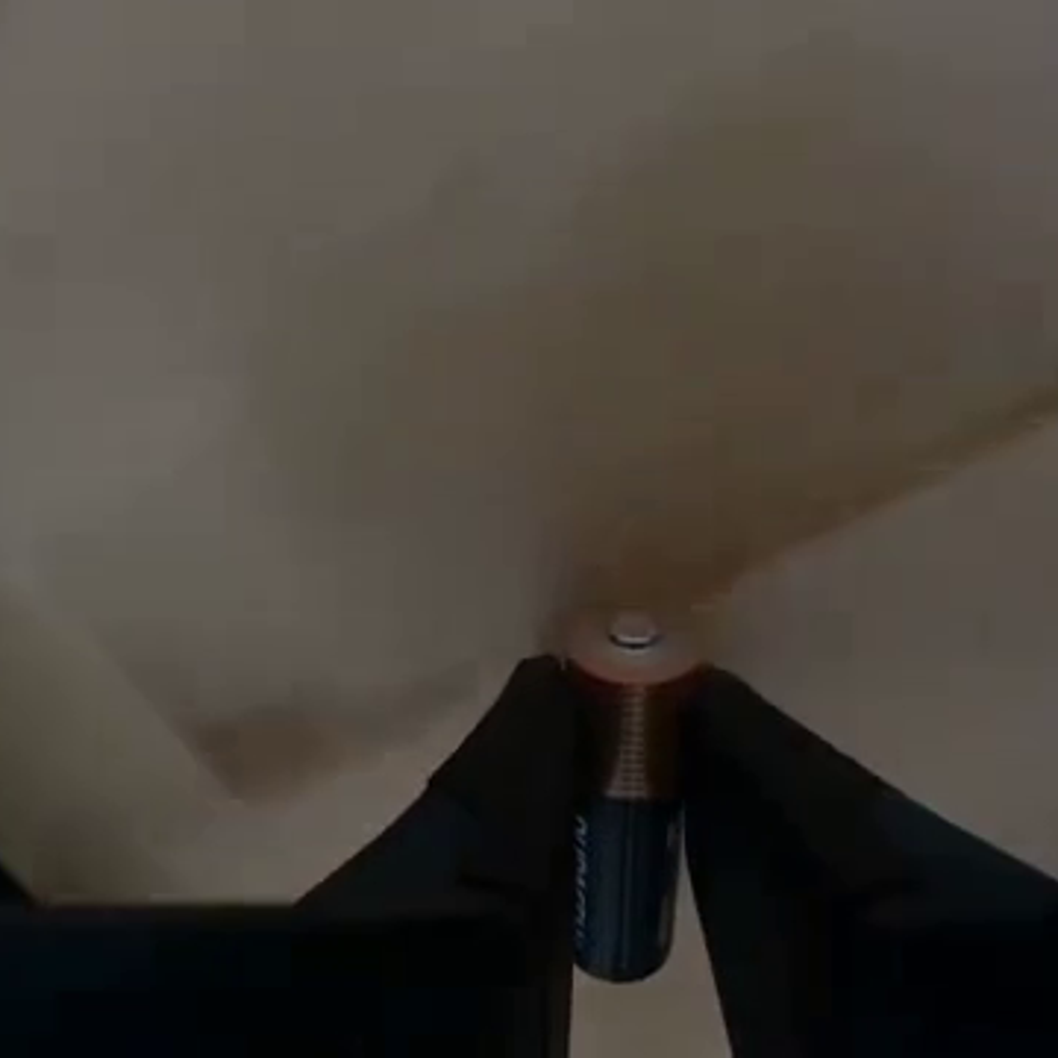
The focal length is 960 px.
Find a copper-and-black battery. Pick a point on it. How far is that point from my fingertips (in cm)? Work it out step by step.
Where the fingertips would meet: pixel (621, 705), depth ≈ 11.0 cm
Copper-and-black battery: pixel (633, 659), depth ≈ 9.7 cm
Ahead = object depth − fingertip depth = 9.7 − 11.0 = -1.3 cm
Right of the fingertips ≈ 0.0 cm
Down from the fingertips ≈ -0.7 cm
Total distance = √(ahead² + right² + down²) = √((-1.3)² + 0.0² + (-0.7)²) = 1.5 cm
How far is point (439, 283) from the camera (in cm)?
10.0
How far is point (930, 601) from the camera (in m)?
0.11
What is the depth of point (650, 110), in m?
0.09
